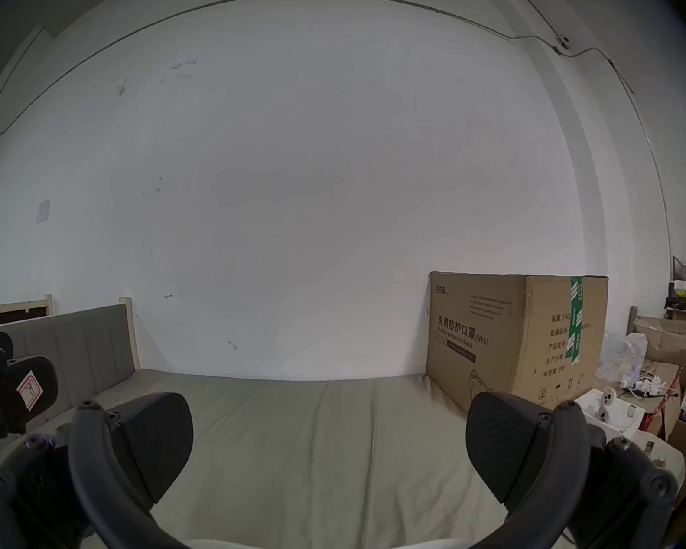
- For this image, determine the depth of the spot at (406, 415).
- 29.4 inches.
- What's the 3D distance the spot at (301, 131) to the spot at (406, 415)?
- 50.7 inches.
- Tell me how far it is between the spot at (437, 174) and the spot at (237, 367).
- 53.5 inches.
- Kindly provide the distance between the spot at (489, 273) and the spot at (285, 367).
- 44.3 inches.
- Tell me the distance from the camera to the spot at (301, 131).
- 41.5 inches.
